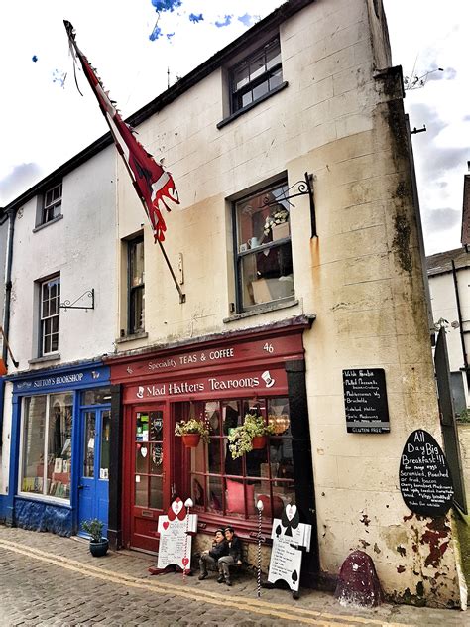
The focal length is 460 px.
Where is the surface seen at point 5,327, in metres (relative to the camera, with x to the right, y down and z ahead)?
(-6.08, 0.38, 12.16)

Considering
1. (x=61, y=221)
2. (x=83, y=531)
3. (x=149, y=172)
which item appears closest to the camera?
(x=149, y=172)

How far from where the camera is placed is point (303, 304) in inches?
240

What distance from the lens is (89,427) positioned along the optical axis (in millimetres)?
9523

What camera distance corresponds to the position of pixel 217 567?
623 centimetres

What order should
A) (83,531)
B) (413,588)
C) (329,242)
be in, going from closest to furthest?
(413,588)
(329,242)
(83,531)

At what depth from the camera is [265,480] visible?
20.8 ft

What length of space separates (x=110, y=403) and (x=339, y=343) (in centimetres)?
516

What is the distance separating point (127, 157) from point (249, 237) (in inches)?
95.6

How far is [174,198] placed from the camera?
26.4 feet

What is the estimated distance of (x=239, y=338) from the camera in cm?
657

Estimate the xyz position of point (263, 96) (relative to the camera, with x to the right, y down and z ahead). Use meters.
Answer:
(0.43, -3.33, 7.06)

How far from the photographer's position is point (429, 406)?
5.05m

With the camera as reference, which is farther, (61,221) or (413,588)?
(61,221)

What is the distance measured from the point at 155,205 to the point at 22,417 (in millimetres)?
7079

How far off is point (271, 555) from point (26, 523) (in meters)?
7.12

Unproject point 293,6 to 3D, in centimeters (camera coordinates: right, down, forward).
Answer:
(86, -456, 682)

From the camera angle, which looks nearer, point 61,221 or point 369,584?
point 369,584

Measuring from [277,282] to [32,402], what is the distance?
7.61m

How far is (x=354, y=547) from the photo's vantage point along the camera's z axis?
5.23m

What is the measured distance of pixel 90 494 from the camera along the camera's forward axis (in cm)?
902

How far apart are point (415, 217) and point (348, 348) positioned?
5.78 feet
